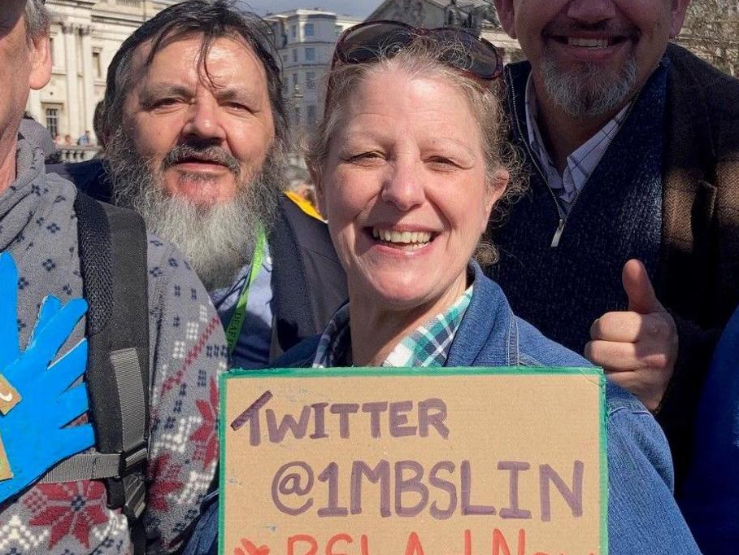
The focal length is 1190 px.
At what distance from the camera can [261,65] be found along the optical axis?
11.3ft

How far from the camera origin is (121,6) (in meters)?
75.6

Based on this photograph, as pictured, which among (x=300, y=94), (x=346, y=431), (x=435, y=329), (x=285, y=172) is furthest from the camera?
(x=300, y=94)

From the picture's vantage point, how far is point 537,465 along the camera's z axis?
1.66m

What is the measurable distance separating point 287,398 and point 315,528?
193mm

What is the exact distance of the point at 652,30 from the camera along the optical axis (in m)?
2.99

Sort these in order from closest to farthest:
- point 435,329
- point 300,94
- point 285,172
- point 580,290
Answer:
point 435,329 → point 580,290 → point 285,172 → point 300,94

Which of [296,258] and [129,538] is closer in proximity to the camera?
[129,538]

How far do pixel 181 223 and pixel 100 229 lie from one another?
0.95 m

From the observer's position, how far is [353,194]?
79.2 inches

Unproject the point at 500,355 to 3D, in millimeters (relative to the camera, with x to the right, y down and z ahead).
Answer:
(214, 127, 1931)

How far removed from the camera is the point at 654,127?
9.74 feet

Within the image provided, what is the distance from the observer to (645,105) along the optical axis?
9.80 feet

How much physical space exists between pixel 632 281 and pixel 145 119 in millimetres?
1546

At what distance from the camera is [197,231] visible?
3.21 metres

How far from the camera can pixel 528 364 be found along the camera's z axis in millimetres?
1932

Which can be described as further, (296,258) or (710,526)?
(296,258)

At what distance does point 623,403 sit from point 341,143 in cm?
66

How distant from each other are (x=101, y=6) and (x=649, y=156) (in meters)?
75.2

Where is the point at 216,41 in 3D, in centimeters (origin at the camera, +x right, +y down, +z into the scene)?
(-42, -65, 332)

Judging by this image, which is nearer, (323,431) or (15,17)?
(323,431)

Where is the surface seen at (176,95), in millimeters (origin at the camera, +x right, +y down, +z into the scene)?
(-524, -495, 3304)

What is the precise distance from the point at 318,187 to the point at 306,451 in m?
0.66
